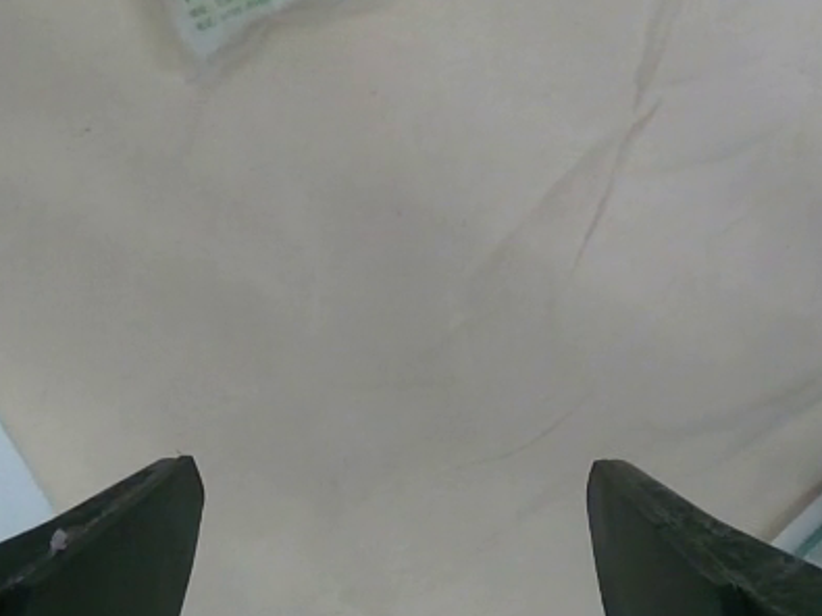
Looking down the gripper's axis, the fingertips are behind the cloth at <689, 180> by 144 millimetres.
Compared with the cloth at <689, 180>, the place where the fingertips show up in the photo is lower.
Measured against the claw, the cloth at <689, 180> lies right.
